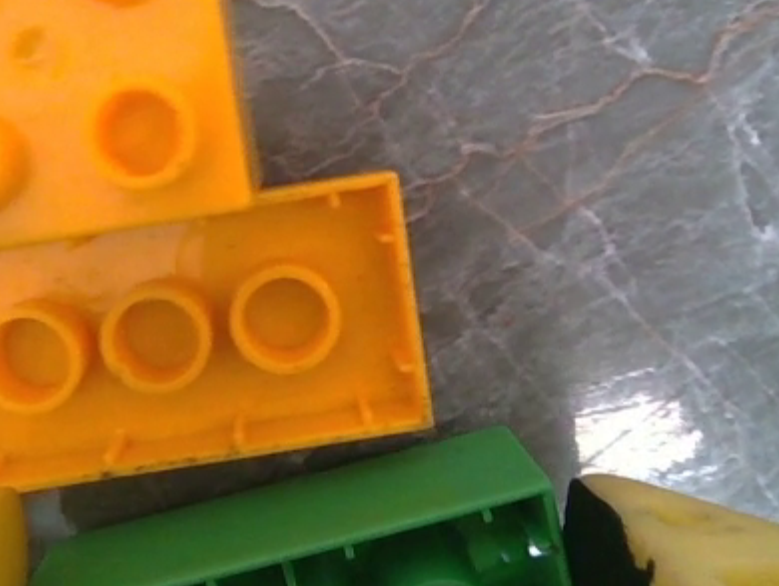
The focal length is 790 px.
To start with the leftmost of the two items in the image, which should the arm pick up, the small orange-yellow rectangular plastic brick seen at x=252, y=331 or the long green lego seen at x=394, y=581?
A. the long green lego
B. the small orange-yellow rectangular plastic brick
B
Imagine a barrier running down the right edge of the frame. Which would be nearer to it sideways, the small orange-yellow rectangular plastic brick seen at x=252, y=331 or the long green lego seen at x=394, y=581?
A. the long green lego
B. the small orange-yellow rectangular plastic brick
A
